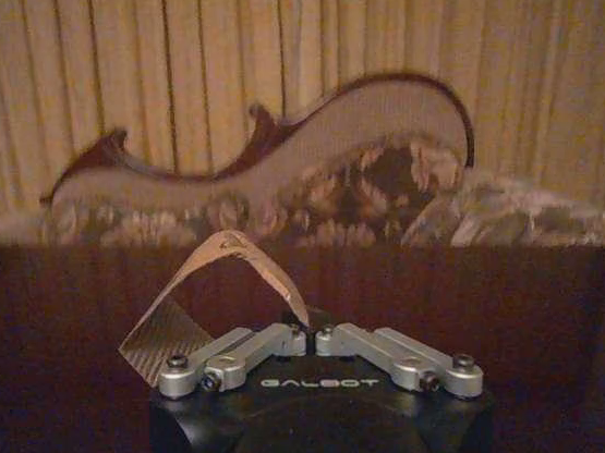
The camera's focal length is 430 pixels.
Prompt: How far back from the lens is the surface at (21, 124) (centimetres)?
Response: The camera is 212.8 centimetres from the surface at (21, 124).

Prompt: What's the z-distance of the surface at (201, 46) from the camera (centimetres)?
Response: The depth is 202.4 centimetres.

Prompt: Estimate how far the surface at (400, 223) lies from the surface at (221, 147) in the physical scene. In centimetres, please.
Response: Looks like 116.7 centimetres.

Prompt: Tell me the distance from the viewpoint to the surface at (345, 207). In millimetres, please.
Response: Approximately 1384 millimetres.

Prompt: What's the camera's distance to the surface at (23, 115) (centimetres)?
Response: The depth is 211.6 centimetres.

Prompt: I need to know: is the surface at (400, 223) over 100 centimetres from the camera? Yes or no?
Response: yes

